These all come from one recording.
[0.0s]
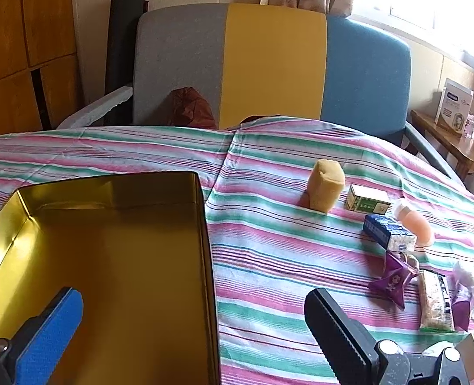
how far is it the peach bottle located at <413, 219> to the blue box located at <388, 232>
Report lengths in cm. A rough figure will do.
9
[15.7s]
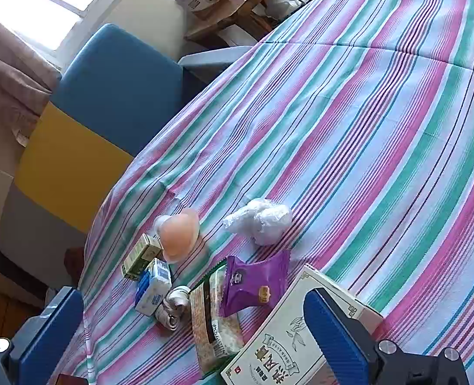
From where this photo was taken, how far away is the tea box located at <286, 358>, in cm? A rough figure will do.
13
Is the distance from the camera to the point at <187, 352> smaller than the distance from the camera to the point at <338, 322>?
no
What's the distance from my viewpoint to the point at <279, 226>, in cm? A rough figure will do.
23
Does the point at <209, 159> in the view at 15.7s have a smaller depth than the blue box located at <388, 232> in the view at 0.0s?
no
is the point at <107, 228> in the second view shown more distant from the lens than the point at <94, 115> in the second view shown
no
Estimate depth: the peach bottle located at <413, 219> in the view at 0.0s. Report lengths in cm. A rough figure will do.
35
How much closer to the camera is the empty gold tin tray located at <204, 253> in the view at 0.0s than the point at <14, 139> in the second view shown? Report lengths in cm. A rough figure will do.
66
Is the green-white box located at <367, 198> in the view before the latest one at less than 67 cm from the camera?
yes
